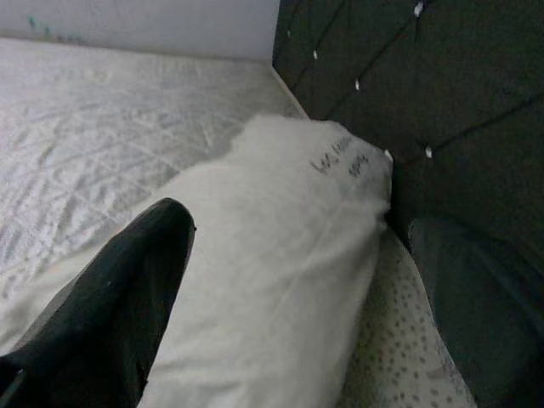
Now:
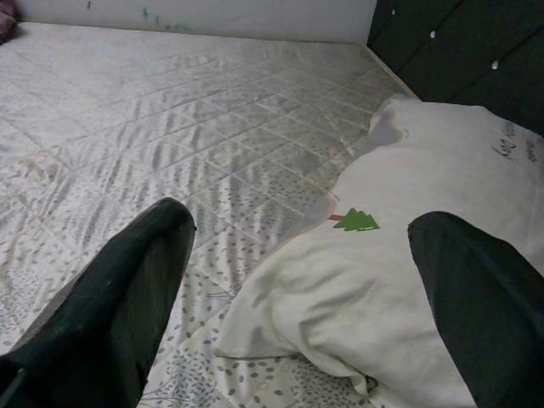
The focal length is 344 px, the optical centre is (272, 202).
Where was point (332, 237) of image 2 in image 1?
hidden
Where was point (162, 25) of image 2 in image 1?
[53, 37]
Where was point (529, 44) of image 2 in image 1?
[375, 65]
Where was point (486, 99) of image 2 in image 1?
[352, 116]
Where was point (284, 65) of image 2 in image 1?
[178, 80]
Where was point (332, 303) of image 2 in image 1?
hidden
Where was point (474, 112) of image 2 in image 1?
[317, 128]
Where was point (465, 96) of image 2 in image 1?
[338, 113]
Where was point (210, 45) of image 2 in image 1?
[103, 59]
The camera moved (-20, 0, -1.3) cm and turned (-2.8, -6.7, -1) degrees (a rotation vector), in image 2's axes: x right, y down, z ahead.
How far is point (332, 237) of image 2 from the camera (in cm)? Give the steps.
Same point in image 1: hidden, so can't triangulate
Depth: about 37.6 cm
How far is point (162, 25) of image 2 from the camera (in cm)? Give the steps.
Same point in image 1: (53, 37)
Lens distortion: small
Corrected for the turn = (53, 37) rotated by (2.8, 6.7, 1) degrees = (104, 24)
Disparity in x = 104 - 162 = -58 px
Pixels from centre = 104 - 272 = -168 px
Depth = (focal length * move right - pixels from centre * move ahead) / disparity = (344 * (-20) - (-168) * (-1.3)) / (-58) = (-6880 - 218.4) / (-58) = -7098.4 / (-58) = 122.4 cm
